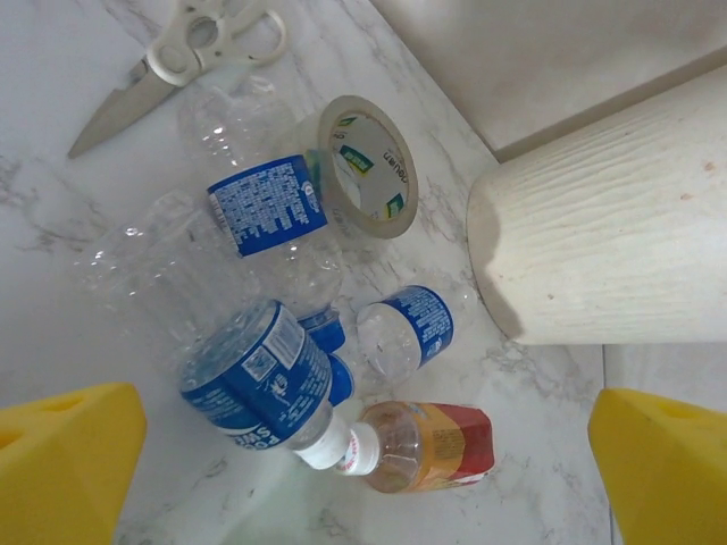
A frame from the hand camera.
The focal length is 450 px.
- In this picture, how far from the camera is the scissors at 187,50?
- 0.261 m or so.
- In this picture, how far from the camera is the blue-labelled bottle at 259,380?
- 0.196 m or so.
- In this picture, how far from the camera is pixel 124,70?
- 0.239 m or so.
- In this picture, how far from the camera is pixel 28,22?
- 0.210 m or so.
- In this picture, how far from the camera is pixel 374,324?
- 0.284 m or so.
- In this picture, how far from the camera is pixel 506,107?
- 0.522 m or so.
